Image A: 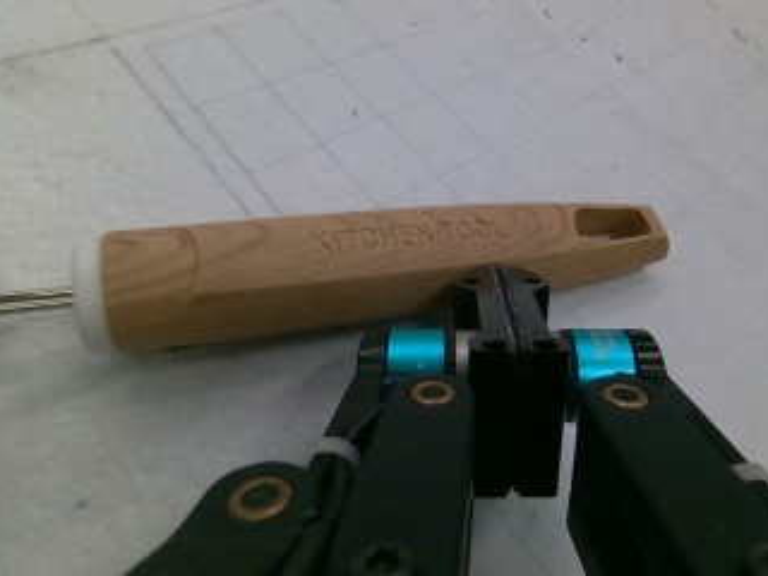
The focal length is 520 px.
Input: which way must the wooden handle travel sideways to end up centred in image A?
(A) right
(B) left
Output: A
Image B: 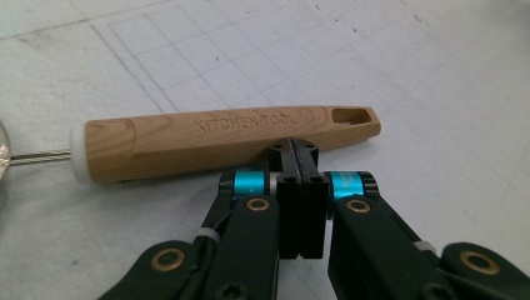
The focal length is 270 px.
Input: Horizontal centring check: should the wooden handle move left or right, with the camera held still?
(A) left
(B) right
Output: B
